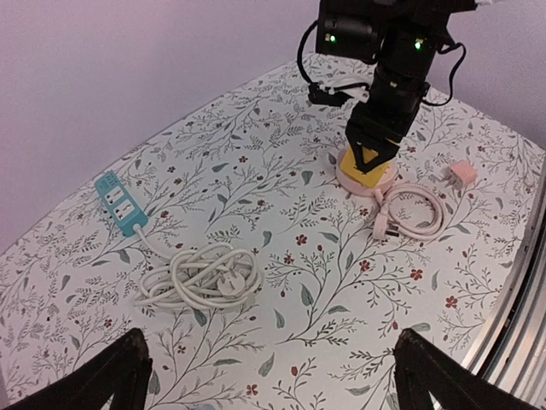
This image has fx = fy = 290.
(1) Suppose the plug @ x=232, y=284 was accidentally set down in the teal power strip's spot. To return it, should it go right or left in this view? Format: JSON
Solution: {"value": "right"}
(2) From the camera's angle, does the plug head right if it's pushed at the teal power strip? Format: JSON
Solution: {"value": "no"}
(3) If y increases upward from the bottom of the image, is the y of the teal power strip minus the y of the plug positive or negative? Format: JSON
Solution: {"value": "positive"}
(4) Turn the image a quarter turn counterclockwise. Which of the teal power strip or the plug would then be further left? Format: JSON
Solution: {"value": "the teal power strip"}
